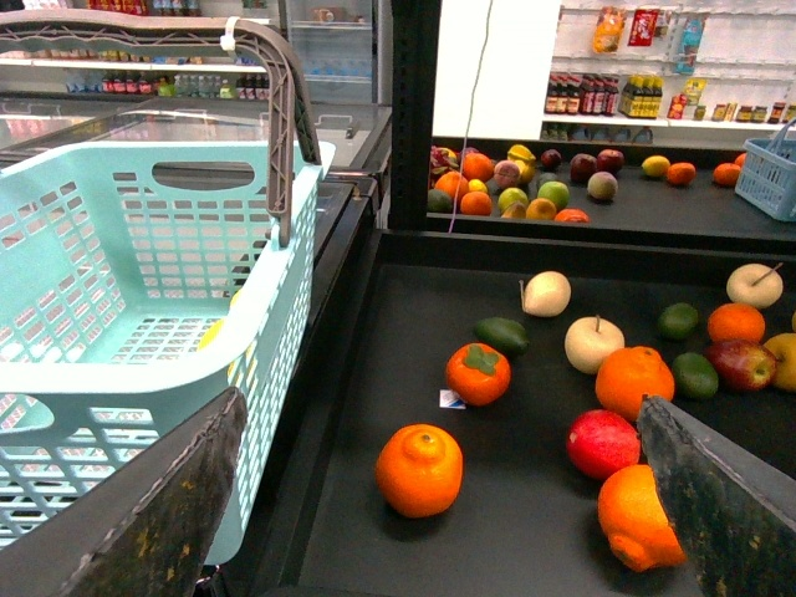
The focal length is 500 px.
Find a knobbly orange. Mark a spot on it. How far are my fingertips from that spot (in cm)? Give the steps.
Where the fingertips would meet: pixel (441, 407), depth ~ 10.2 cm
Knobbly orange: pixel (419, 468), depth ~ 49.1 cm
Forward = object depth - fingertip depth = 49.1 - 10.2 = 38.9 cm
Right of the fingertips ~ 1.3 cm
Down from the fingertips ~ 14.2 cm
Straight-line distance = sqrt(forward**2 + right**2 + down**2) = sqrt(38.9**2 + 1.3**2 + 14.2**2) = 41.4 cm
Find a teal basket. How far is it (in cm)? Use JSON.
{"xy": [126, 286], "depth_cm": 55.1}
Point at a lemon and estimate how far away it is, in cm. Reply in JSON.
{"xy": [656, 166], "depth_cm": 157.0}
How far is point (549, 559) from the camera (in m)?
0.487
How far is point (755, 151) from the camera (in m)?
1.376
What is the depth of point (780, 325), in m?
0.863
